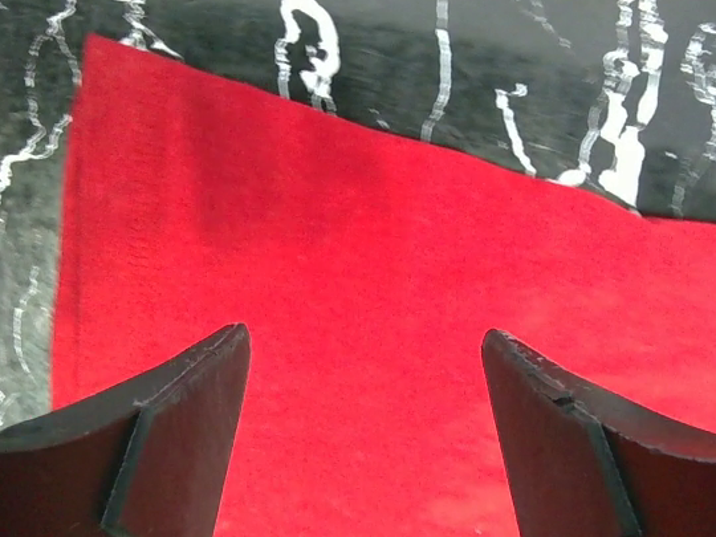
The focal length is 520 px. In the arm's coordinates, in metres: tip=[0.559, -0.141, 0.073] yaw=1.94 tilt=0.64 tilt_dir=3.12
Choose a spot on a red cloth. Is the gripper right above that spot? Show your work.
Red cloth: pixel (369, 252)
Going straight down, the gripper lands at: (330, 284)
Gap right in the image: about 0.015 m
Gap up in the image: about 0.013 m
Image right, in the arm's axes = (cos(yaw), sin(yaw)) = (cos(1.94), sin(1.94)) = (-0.361, 0.933)
Image up, in the arm's axes = (-sin(yaw), cos(yaw)) = (-0.933, -0.361)
Move = gap right * image right + gap up * image up = 0.015 * (-0.361, 0.933) + 0.013 * (-0.933, -0.361) = (-0.018, 0.009) m
Target = tip + move = (0.559, -0.141) + (-0.018, 0.009) = (0.541, -0.132) m
Length of the move = sqrt((-0.018)^2 + 0.009^2) = 0.02012 m
Lined up (within 0.02 m)? 0.02012 >= 0.02, so no
